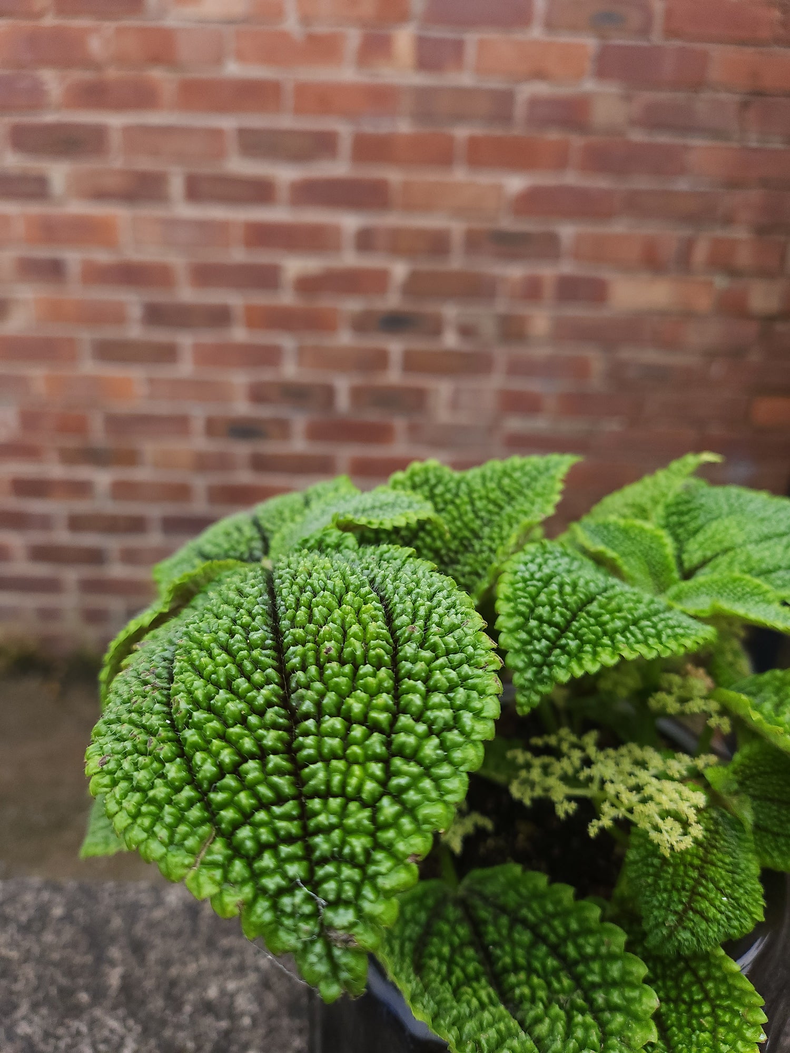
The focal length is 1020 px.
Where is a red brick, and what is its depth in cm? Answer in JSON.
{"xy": [166, 46], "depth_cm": 194.6}
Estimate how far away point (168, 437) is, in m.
2.302
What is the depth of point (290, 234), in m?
2.084
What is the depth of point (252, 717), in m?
0.885
